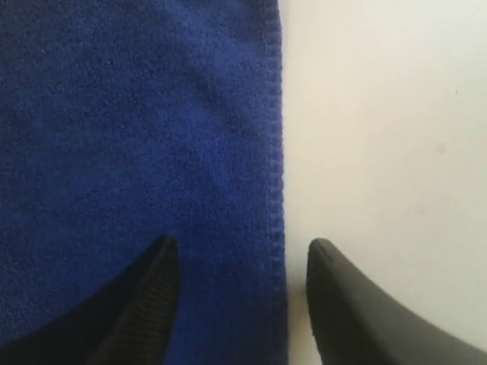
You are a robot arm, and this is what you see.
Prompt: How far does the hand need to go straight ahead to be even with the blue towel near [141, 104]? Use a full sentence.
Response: Measured along the approach axis, the fingertips are short of the blue towel by 0.036 m.

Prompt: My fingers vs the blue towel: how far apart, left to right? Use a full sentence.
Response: The left-right offset of the blue towel with respect to the end effector is 0.036 m to the left.

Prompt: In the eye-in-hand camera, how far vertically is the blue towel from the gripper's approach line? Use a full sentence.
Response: To bring the jaws onto the blue towel vertically in the wrist view, the gripper should travel 0.045 m up.

